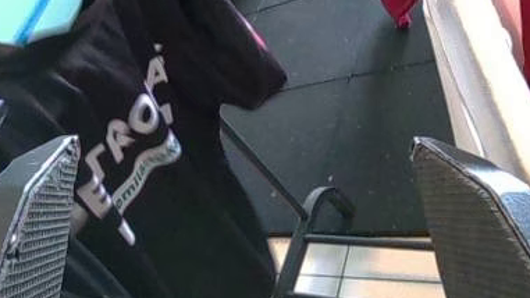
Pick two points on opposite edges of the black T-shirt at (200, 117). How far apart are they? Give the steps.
True span: about 29.6 cm
Opposite edges: (87, 245), (265, 46)
Span in the image = sqrt((265 - 87)^2 + (245 - 46)^2) = 267 px
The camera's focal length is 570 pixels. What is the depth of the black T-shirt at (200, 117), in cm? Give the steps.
Depth = focal length * true span / span in the image = 570 * 29.6 / 267 = 63.2 cm
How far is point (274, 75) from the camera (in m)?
0.678
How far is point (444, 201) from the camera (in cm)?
9.7
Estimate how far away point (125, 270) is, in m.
0.573
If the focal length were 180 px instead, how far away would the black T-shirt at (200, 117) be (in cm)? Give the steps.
Depth = focal length * true span / span in the image = 180 * 29.6 / 267 = 20.0 cm
